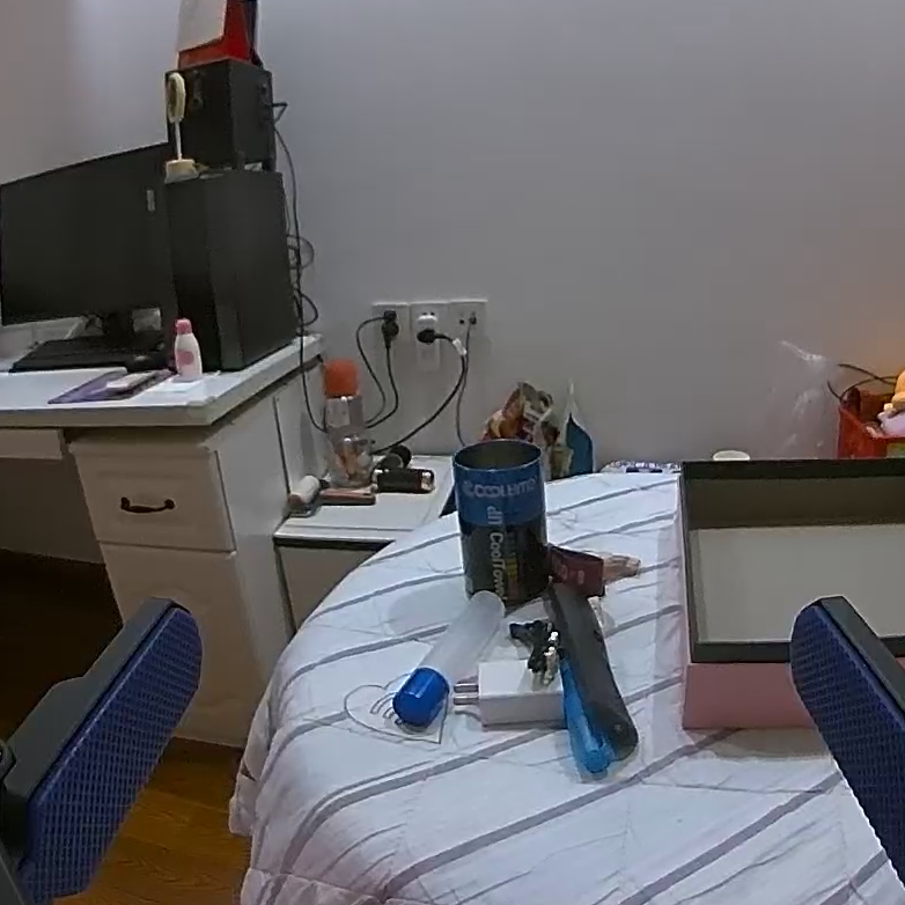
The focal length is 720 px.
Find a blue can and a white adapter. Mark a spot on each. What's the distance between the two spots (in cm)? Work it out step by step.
Blue can: pixel (501, 521), depth ~ 50.2 cm
White adapter: pixel (508, 688), depth ~ 39.5 cm
Offset in the image plane ~ 8.2 cm
Depth offset = 50.2 - 39.5 = 10.7 cm
Distance = sqrt(offset in the image plane**2 + depth offset**2) = sqrt(8.2**2 + 10.7**2) = 13.5 cm
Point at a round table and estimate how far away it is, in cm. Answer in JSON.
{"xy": [624, 861], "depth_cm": 27.8}
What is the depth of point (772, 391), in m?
1.46
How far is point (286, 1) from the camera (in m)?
1.39
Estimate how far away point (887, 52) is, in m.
1.24
